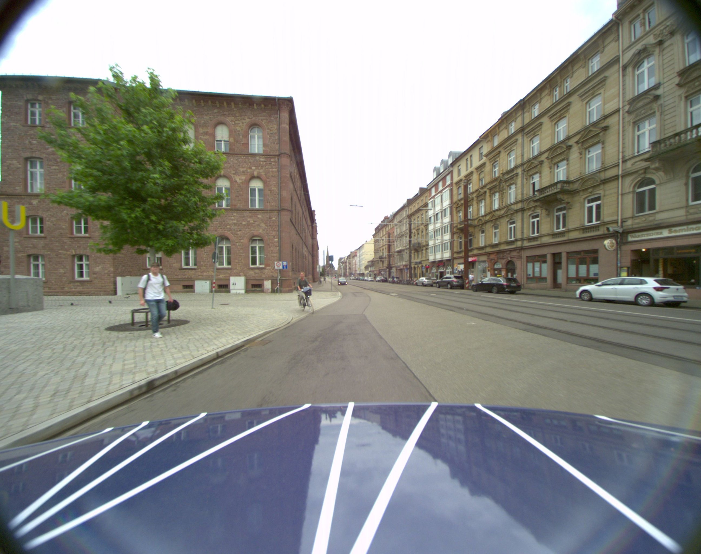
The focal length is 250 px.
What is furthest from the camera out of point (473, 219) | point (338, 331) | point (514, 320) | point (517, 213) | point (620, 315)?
point (473, 219)

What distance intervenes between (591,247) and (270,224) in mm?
25380

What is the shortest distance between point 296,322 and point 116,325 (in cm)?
588

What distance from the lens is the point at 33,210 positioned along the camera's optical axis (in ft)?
56.1

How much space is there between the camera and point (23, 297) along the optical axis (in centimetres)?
1021

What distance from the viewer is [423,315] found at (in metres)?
9.72

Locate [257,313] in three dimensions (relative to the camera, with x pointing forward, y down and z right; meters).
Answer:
(11.13, 1.52, -4.28)

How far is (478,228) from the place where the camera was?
3228 centimetres

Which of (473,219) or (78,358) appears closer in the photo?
(78,358)

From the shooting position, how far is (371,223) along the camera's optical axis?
27289mm

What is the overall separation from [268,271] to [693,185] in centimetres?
2774

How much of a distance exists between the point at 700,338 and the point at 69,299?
96.3ft

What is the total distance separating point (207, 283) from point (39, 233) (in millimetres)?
11679

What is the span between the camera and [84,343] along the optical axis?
5978mm

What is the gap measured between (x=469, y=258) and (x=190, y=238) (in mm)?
27806

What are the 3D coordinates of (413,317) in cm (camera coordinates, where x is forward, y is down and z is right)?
(925, 142, 232)

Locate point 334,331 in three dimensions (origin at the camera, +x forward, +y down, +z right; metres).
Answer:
(7.54, 1.57, -0.52)

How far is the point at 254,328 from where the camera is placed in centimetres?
784

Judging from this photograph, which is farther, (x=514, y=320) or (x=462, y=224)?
(x=462, y=224)

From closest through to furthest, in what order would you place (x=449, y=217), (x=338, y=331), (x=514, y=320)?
(x=338, y=331), (x=514, y=320), (x=449, y=217)

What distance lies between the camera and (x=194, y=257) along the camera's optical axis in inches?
829

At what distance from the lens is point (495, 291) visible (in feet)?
69.9

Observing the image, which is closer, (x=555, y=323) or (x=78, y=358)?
(x=78, y=358)
